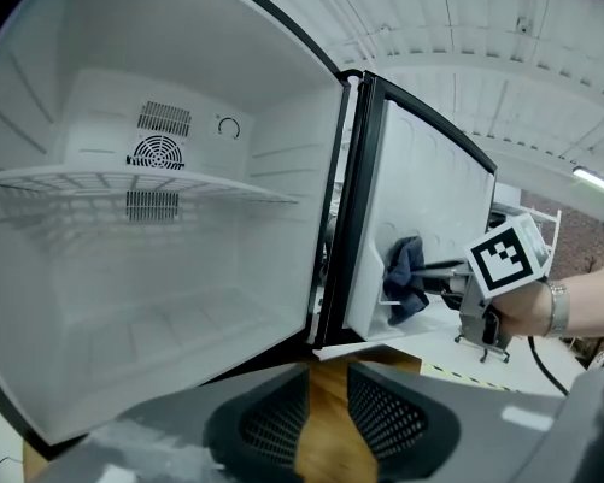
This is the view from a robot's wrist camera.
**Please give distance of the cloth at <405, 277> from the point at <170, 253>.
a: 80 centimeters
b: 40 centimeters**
b

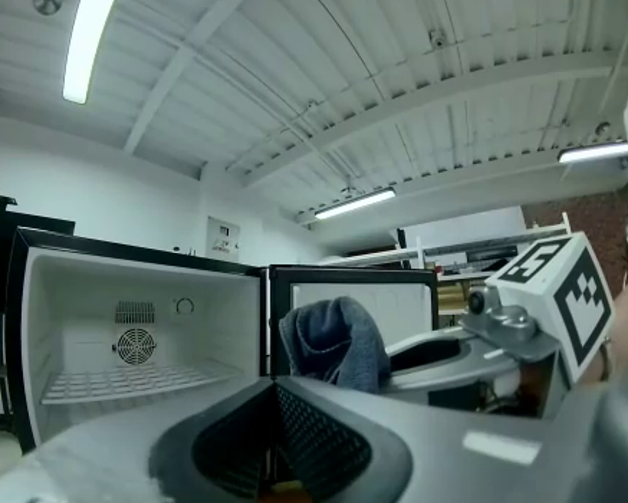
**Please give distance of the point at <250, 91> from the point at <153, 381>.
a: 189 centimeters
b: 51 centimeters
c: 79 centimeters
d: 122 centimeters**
a

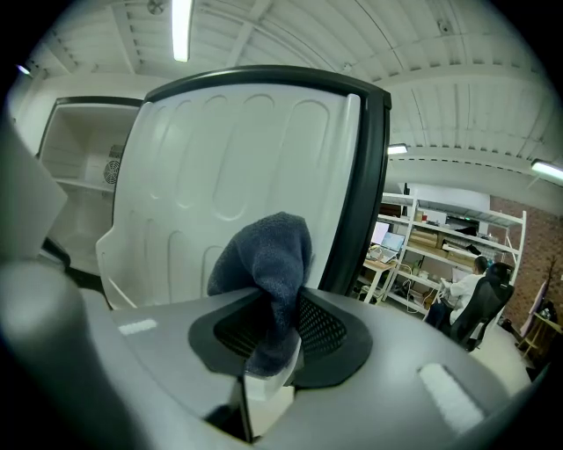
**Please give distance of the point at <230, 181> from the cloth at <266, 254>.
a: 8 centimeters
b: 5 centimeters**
a

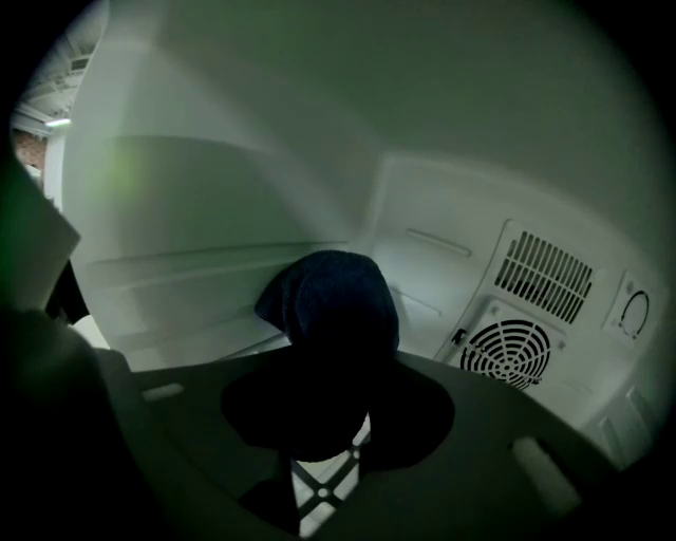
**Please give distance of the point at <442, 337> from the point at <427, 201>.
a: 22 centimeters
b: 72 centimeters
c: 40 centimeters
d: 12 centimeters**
d

